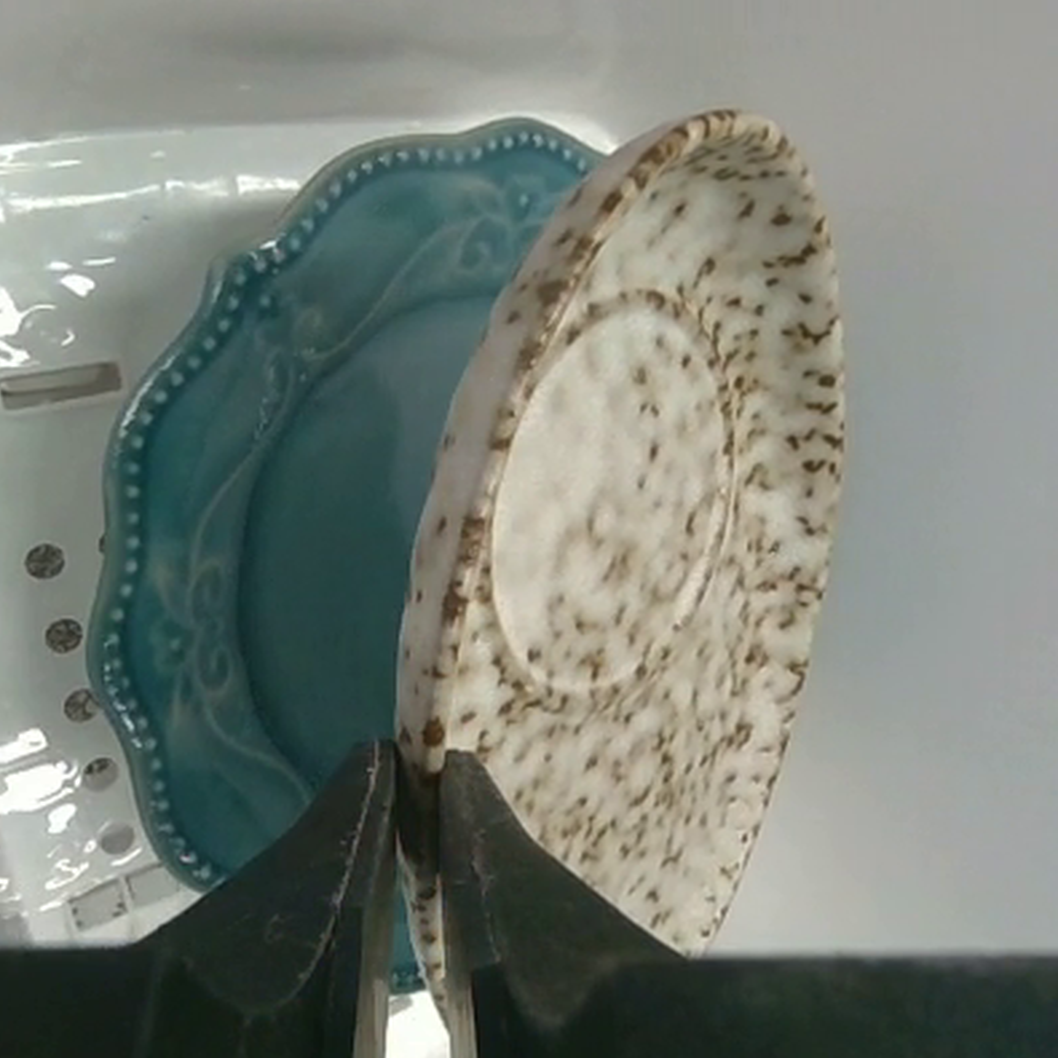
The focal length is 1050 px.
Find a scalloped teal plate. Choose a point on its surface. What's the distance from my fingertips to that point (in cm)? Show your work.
Where the fingertips would meet: at (416, 772), depth ≈ 14.9 cm
Scalloped teal plate: at (247, 526), depth ≈ 22.0 cm
Ahead = object depth - fingertip depth = 22.0 - 14.9 = 7.1 cm
Right of the fingertips ≈ -3.6 cm
Down from the fingertips ≈ -4.3 cm
Straight-line distance = √(ahead² + right² + down²) = √(7.1² + (-3.6)² + (-4.3)²) = 9.0 cm
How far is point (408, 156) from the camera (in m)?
0.215
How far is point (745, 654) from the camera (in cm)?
19.9
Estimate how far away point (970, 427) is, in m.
0.263
